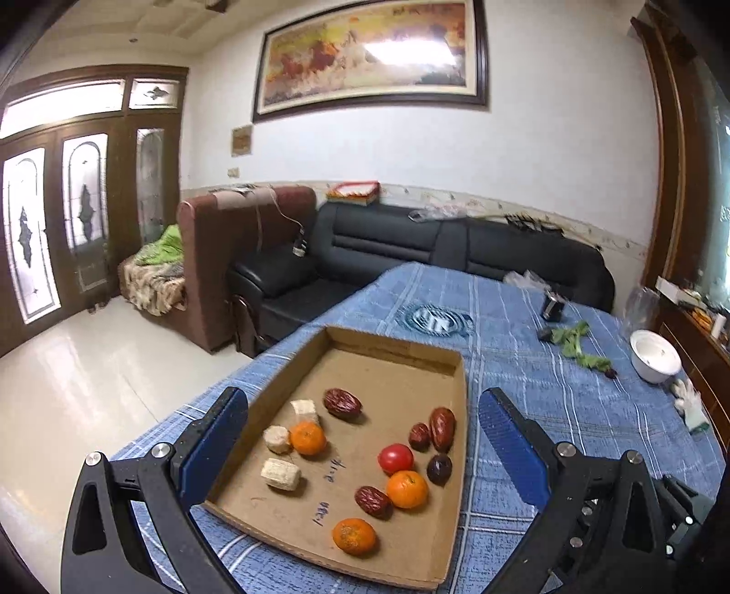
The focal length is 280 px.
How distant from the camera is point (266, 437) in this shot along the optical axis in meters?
0.24

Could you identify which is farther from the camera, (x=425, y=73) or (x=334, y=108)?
(x=334, y=108)

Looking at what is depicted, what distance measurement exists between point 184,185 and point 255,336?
8.299ft

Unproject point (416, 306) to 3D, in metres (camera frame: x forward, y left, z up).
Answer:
(0.572, -0.109, 0.002)

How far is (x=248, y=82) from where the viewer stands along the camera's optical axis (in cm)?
178.5

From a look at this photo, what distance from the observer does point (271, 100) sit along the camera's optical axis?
1768 millimetres

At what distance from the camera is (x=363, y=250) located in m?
1.58

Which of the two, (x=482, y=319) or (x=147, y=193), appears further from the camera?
(x=147, y=193)

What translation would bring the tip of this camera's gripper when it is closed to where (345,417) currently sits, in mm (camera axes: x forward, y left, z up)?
(153, 19, -82)

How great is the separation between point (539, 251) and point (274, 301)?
1.38 metres

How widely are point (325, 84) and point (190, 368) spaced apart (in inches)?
83.01

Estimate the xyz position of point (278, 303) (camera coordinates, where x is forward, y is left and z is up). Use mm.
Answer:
(1350, 422, 21)

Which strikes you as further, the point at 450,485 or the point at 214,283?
the point at 214,283

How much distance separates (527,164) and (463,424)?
159.6cm

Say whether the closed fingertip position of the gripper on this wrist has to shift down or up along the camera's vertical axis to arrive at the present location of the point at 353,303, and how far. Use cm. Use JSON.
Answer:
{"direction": "up", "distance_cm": 4.2}

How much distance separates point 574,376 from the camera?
356 millimetres

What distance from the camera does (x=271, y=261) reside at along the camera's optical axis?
1502 millimetres

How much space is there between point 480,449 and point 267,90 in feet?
8.71

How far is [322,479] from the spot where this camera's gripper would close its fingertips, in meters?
0.15

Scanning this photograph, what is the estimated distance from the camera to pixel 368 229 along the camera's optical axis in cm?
155.8

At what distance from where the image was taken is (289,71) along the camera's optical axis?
160.1cm

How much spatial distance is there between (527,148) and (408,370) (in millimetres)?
1557

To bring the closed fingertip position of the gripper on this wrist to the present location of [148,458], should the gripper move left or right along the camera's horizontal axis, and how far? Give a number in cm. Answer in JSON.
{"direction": "left", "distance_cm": 6.2}

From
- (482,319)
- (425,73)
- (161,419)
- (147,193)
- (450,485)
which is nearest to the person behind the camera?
(450,485)

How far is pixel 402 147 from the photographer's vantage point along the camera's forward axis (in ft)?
5.06

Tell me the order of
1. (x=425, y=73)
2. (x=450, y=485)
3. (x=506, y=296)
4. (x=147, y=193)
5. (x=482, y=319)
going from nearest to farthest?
(x=450, y=485)
(x=482, y=319)
(x=506, y=296)
(x=425, y=73)
(x=147, y=193)

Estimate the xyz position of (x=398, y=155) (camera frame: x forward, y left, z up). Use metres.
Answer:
(1.573, -0.222, 0.953)
